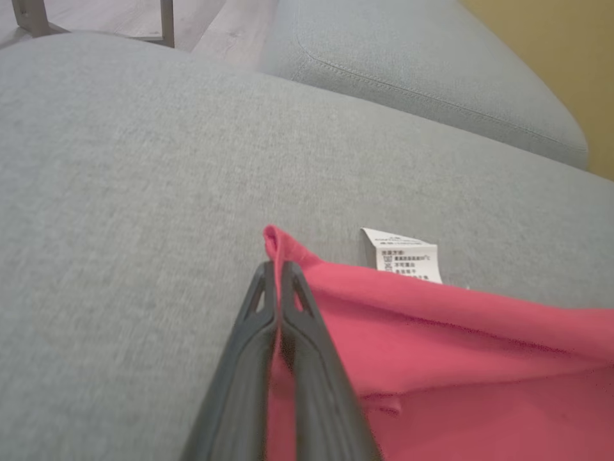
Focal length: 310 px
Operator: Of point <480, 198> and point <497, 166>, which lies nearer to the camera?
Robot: Point <480, 198>.
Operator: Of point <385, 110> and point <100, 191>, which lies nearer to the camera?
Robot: Point <100, 191>.
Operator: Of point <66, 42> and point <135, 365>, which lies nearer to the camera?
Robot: Point <135, 365>.
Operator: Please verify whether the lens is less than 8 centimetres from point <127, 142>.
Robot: No.
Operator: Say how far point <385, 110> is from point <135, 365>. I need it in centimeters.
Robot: 28.0 centimetres.
